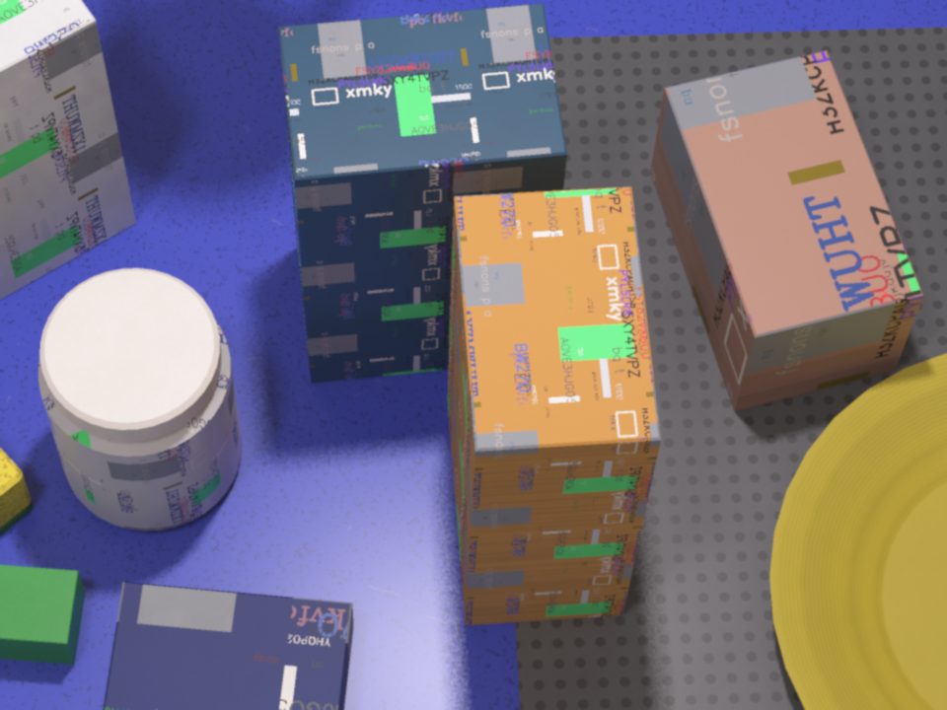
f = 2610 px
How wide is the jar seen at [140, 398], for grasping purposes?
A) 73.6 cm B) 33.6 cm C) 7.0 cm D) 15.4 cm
C

